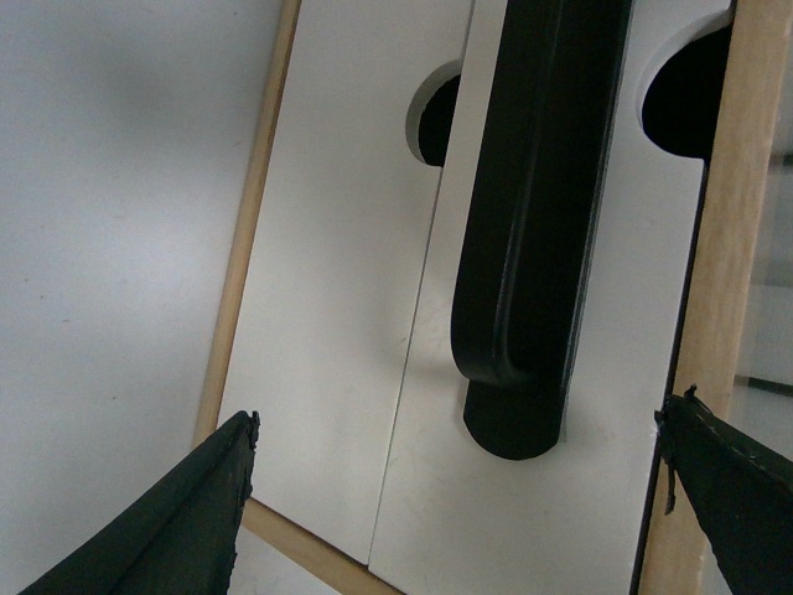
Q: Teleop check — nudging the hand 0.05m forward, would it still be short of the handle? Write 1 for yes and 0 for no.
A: 0
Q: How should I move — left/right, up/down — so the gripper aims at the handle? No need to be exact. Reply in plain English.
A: Pointing the fingers straight at the handle calls for a shift of 0.03m to the right and 0.03m up.
